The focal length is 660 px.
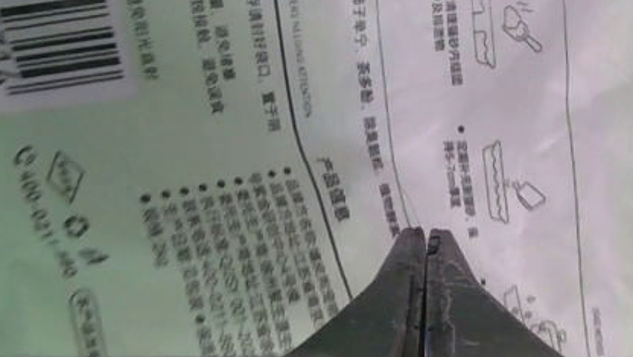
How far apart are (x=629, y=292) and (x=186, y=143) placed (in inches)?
5.49

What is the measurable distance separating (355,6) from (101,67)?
0.07 m

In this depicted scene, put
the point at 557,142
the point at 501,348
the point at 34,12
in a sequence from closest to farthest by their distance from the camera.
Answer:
1. the point at 501,348
2. the point at 34,12
3. the point at 557,142

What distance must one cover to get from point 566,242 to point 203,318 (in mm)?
109

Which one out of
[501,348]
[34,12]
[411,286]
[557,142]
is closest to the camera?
[501,348]

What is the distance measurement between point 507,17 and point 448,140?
4.0cm

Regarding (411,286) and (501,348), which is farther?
(411,286)

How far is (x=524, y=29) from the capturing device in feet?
0.59

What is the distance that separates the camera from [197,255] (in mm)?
187

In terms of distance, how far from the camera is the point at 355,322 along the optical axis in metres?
0.09

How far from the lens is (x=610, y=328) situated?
194mm

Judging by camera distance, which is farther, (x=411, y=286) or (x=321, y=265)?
(x=321, y=265)

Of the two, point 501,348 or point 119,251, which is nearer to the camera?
point 501,348

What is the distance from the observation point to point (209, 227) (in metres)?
0.19

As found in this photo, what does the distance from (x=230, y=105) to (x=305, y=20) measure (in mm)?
30

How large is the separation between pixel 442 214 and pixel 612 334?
0.07 metres

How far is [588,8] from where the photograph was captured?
0.581ft

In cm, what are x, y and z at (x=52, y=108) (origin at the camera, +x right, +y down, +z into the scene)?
(-6.4, -1.7, 17.5)

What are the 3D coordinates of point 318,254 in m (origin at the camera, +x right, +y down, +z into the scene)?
(0.002, 0.022, 0.193)

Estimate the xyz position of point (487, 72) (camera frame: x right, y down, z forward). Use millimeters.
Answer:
(50, -31, 185)

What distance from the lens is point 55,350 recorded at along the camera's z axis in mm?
179

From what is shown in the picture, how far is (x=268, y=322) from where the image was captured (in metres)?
0.19

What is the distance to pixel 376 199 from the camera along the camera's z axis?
0.637ft
